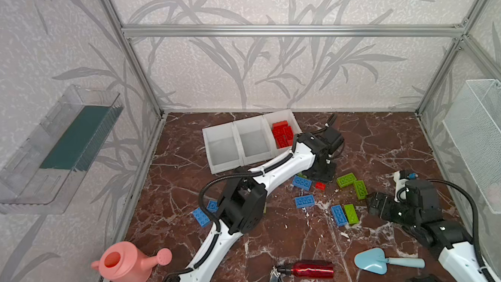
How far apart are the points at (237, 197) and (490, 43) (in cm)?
92.1
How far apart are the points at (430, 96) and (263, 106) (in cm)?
72.6
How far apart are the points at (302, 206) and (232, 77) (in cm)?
58.8
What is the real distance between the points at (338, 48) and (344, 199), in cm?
55.7
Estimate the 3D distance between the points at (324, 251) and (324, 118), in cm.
56.2
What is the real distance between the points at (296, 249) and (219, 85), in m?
0.72
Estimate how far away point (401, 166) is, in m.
1.05
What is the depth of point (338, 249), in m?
0.85
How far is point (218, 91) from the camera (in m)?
1.19
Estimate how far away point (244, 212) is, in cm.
58.1
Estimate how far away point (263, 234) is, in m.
0.89
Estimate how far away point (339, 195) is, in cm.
97.3
